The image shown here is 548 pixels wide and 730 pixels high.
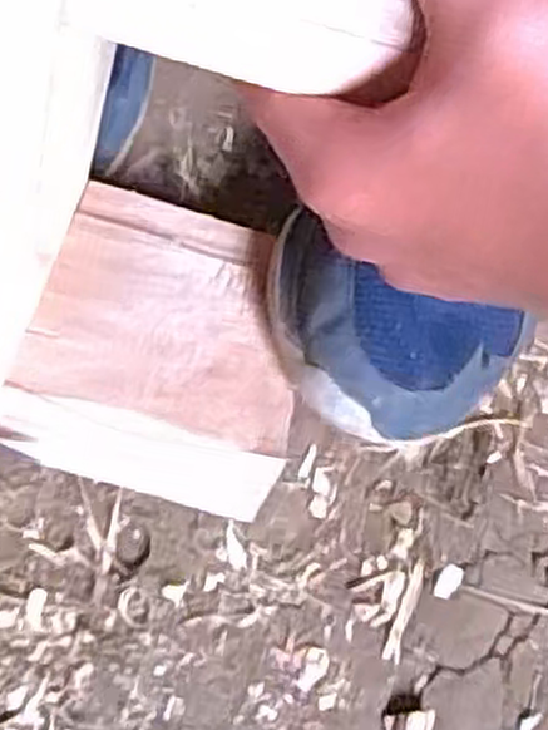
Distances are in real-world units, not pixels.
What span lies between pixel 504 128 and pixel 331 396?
0.19 meters

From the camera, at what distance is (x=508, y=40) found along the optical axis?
190mm

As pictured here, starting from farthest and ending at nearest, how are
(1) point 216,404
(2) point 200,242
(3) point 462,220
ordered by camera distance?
(2) point 200,242, (1) point 216,404, (3) point 462,220

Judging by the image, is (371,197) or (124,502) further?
(124,502)

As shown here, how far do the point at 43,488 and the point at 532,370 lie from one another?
0.23 meters

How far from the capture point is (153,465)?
1.304ft

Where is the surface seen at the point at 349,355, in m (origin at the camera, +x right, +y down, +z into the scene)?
(0.028, -0.004, 0.378)

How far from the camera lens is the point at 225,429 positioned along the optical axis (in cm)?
38.3

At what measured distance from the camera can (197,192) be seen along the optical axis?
1.585 feet

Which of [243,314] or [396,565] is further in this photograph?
[396,565]

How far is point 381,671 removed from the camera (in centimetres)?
45.2

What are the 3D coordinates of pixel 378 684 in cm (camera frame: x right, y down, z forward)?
(4.5, 13.6, 45.1)

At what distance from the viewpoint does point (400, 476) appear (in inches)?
18.52

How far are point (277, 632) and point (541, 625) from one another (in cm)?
11.7

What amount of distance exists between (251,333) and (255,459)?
0.06m

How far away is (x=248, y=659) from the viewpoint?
1.480ft

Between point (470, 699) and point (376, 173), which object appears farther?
point (470, 699)

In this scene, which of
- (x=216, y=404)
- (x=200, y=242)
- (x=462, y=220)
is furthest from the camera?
(x=200, y=242)

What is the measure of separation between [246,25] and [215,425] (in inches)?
7.45

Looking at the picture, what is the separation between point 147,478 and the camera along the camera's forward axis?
0.41 m

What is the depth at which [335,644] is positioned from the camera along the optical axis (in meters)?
0.45

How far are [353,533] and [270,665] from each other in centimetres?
6.6

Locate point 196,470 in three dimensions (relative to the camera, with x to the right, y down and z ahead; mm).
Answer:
(-30, 40, 394)
